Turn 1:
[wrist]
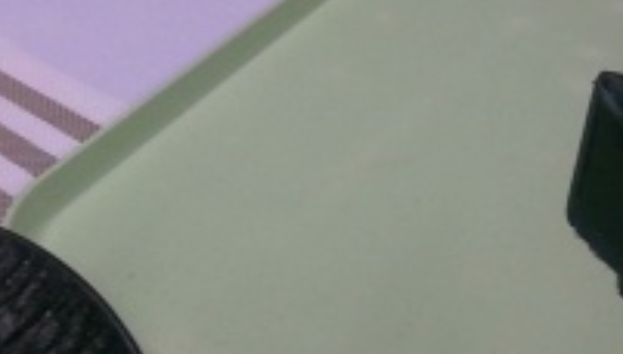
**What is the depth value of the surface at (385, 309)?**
19.9 cm

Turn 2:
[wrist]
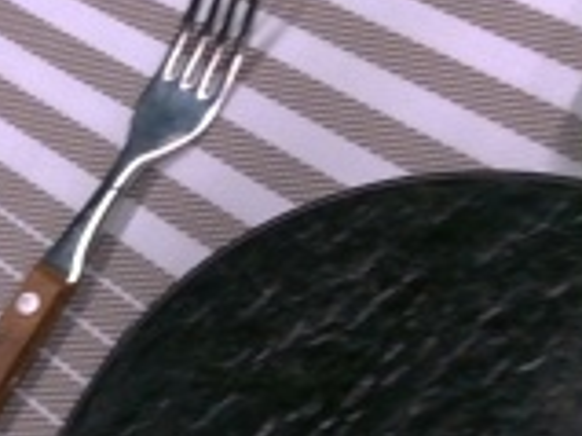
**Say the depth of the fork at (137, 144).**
22.7 cm

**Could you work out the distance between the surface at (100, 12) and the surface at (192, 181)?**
6.6 cm

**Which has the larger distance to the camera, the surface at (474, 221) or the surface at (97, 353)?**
the surface at (97, 353)

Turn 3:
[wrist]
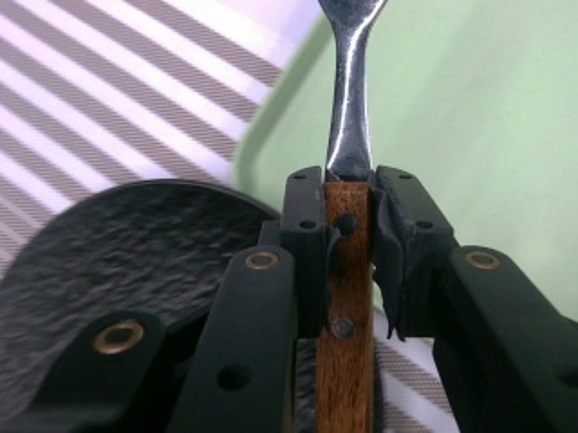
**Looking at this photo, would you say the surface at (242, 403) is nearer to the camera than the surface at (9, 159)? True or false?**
true

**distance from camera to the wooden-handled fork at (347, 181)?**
9.6 cm

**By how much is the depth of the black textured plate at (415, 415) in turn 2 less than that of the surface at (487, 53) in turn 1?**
11.1 cm

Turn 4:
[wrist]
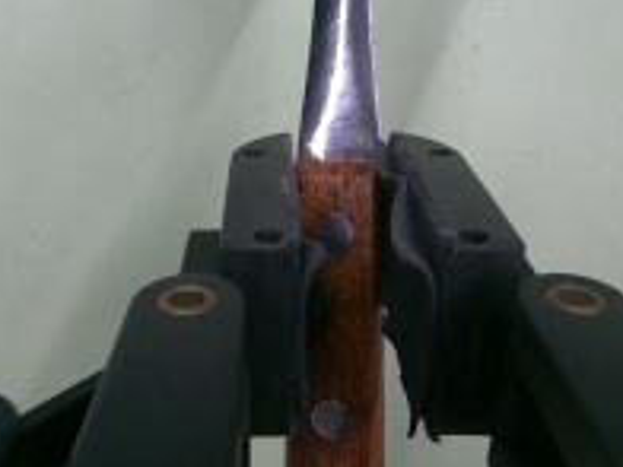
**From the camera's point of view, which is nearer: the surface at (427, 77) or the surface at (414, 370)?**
the surface at (414, 370)

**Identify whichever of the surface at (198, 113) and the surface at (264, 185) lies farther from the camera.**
the surface at (198, 113)

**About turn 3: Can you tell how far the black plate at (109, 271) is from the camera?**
21.0 cm

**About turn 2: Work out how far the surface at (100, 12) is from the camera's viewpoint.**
24.4 cm

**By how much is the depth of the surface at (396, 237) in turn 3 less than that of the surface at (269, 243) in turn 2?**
10.8 cm

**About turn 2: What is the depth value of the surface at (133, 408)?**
18.8 cm

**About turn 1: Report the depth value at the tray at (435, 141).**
25.3 cm

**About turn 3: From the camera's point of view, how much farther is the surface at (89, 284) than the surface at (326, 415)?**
11.5 cm

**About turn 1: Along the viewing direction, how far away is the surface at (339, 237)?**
21.6 cm

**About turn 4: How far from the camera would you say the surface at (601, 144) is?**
15.8 cm

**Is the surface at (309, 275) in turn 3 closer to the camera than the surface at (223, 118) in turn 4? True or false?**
true

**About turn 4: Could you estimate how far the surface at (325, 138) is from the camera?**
9.8 cm

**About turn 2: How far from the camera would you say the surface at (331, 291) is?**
18.9 cm

